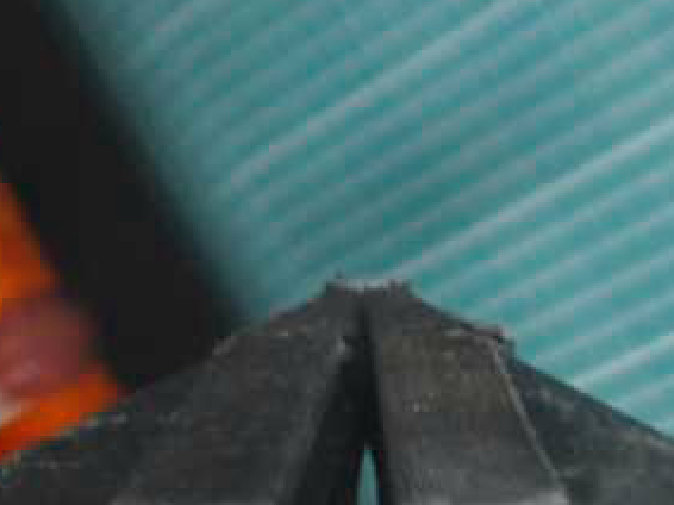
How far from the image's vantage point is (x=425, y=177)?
0.418 metres

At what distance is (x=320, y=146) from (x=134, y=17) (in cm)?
7.3

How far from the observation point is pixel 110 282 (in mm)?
474

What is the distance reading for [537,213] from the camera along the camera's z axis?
40.4cm

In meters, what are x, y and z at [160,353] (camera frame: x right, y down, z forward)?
(-0.054, 0.031, 0.469)

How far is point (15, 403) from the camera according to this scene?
0.897ft

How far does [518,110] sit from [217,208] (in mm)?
100

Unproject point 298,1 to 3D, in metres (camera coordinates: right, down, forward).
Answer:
(-0.011, -0.071, 0.431)

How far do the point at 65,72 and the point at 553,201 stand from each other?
163mm

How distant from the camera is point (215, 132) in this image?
17.65 inches

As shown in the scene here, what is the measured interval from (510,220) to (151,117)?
11.9 cm

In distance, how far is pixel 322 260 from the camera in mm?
437

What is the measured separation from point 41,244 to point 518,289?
16.2cm

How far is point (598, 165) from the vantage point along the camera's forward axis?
1.294 ft

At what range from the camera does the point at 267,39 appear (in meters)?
0.437

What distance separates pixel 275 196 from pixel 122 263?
0.060 m

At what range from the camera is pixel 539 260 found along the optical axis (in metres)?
0.405

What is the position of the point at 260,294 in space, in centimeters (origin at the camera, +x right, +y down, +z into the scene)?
(-2.2, 1.2, 44.8)
